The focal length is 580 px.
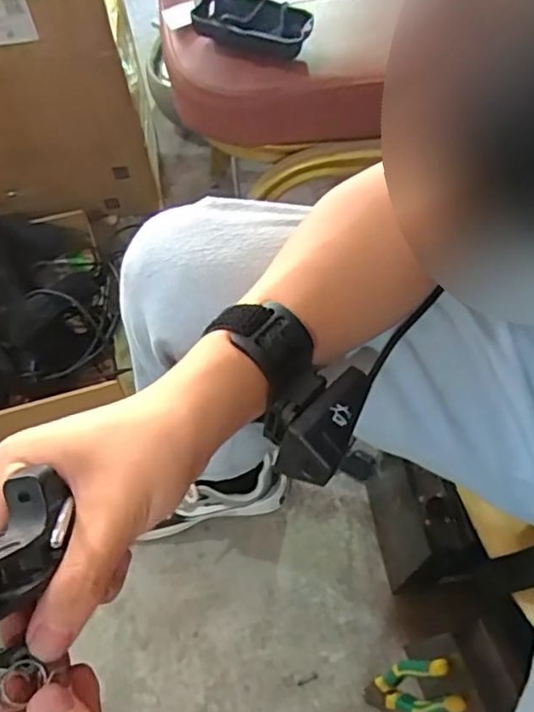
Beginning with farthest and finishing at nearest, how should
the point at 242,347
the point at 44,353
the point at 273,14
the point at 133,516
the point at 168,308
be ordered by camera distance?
1. the point at 44,353
2. the point at 273,14
3. the point at 168,308
4. the point at 242,347
5. the point at 133,516

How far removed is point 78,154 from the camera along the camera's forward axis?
916 mm

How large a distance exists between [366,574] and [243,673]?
0.20 m

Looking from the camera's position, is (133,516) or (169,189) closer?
(133,516)

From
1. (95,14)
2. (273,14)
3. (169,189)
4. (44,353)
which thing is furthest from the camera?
(169,189)

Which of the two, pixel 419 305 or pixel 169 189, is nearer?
pixel 419 305

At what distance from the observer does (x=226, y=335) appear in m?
0.27

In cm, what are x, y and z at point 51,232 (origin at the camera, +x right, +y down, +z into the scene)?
(-34.6, -19.1, 96.1)

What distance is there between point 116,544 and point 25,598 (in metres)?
0.04

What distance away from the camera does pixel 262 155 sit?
591 mm

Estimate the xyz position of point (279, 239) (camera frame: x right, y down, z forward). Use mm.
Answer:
(7, -68, 365)

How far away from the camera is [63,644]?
0.657ft

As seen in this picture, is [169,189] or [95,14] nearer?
[95,14]

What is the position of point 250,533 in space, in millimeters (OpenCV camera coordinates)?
(-23, 251, 795)

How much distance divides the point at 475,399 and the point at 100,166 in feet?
2.46

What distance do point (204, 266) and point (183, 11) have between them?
32.4 centimetres

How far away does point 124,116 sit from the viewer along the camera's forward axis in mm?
877

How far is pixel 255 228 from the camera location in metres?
0.37

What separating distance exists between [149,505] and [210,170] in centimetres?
96.2

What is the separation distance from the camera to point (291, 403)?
0.29 meters

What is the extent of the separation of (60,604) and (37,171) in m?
0.86

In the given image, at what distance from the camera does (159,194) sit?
1058mm

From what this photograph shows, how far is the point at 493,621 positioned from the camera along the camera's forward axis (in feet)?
1.65
